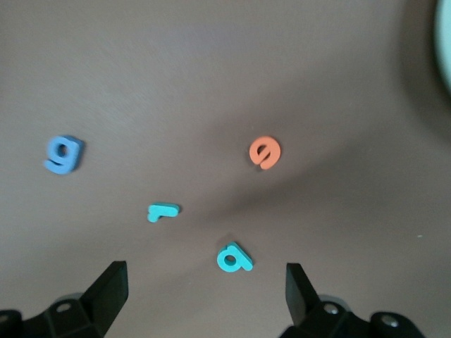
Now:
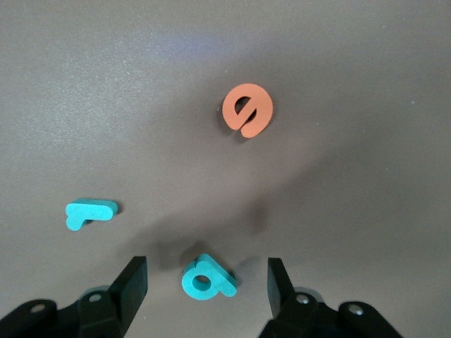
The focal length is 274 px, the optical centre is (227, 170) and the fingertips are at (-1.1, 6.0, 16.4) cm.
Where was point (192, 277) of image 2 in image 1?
[224, 256]
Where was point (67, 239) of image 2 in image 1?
[149, 227]
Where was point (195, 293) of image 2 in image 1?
[225, 267]
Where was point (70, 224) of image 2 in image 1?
[150, 218]
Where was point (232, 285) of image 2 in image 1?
[250, 263]
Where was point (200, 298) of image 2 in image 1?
[228, 271]
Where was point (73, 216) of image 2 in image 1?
[153, 213]
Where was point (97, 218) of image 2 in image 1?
[167, 215]
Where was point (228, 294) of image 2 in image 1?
[247, 269]
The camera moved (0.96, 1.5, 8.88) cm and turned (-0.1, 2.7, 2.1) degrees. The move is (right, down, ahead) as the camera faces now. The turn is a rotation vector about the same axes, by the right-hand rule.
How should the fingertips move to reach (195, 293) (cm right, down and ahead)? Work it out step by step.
In image 1: (225, 267)
Lens distortion: small
With the camera's turn undone = (225, 267) rotated by (0.1, -2.7, -2.1) degrees = (216, 267)
Shift in y = 267 - 293 = -26 px
Pixels from centre = 267 - 170 = 97 px
Depth = (focal length * move down - pixels from centre * move ahead) / shift = (274 * 1.5 - 97 * 8.88) / (-26) = (411 - 861.36) / (-26) = -450.36 / (-26) = 17.3 cm
Right of the camera = (x - centre x) * depth / focal length = (195 - 227) * 17.3 / 274 = -2.0 cm
Down from the camera = (y - centre y) * depth / focal length = (293 - 170) * 17.3 / 274 = 7.8 cm
Offset = (right, down, depth) - fingertips = (-2.0, 7.8, 17.3) - (-1.1, 6.0, 16.4) = (-0.9, 1.8, 0.9) cm
Is that point where the fingertips would close? no
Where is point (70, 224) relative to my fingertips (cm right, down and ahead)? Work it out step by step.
In image 1: (150, 218)
Lens distortion: small
With the camera's turn undone = (150, 218) rotated by (0.1, -2.7, -2.1) degrees = (138, 221)
Shift in x = 138 - 70 = 68 px
Pixels from centre = 138 - 227 = -89 px
Depth = (focal length * move right - pixels from centre * move ahead) / shift = (274 * 0.96 - (-89) * 8.88) / 68 = (263.04 - (-790.32)) / 68 = 1053.36 / 68 = 15.5 cm
Right of the camera = (x - centre x) * depth / focal length = (70 - 227) * 15.5 / 274 = -8.9 cm
Down from the camera = (y - centre y) * depth / focal length = (224 - 170) * 15.5 / 274 = 3.1 cm
Offset = (right, down, depth) - fingertips = (-8.9, 3.1, 15.5) - (-1.1, 6.0, 16.4) = (-7.8, -2.9, -0.9) cm
Is that point where the fingertips would close? no
